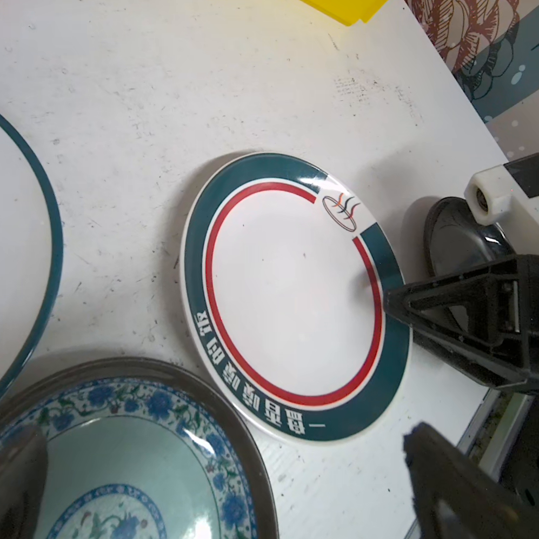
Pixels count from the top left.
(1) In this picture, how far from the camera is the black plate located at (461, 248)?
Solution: Approximately 351 mm.
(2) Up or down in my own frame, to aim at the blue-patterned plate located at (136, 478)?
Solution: Down.
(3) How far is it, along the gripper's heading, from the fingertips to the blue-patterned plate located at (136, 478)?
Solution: Approximately 40 mm.
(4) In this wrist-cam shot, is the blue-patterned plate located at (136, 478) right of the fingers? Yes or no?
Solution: No.
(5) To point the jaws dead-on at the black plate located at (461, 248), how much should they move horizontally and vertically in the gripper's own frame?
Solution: Right by 229 mm; down by 82 mm.
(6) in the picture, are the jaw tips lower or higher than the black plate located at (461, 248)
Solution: Lower.
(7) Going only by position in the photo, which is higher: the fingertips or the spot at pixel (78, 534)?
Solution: The fingertips.
